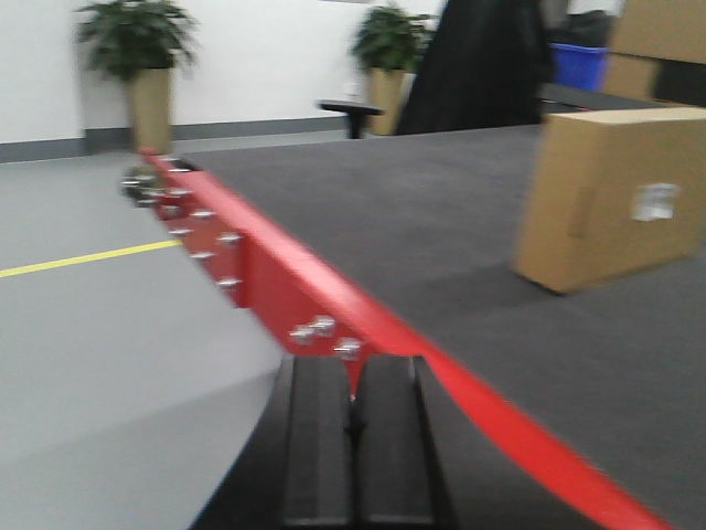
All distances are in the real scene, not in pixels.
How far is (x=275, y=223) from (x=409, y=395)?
1.802ft

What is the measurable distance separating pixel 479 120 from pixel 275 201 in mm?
961

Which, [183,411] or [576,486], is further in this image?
[183,411]

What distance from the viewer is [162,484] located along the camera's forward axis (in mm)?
1199

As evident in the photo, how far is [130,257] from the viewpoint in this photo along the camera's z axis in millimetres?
2158

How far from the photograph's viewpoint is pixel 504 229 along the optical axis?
680mm

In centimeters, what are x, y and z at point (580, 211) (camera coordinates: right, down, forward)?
(19.8, -3.1, 47.3)

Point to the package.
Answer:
[609, 193]

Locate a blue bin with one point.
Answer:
(579,65)

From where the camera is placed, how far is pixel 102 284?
1957 mm

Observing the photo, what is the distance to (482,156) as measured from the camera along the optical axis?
1018 millimetres

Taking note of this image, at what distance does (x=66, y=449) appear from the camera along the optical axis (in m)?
1.264

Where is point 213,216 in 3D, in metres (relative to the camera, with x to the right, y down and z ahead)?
(-0.165, -0.037, 0.654)

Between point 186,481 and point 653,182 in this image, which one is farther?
point 186,481

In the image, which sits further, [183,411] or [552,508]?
[183,411]

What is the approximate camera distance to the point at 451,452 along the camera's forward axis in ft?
0.273

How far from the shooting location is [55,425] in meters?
1.329

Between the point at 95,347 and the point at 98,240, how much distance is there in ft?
2.600

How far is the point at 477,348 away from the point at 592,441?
10.8cm
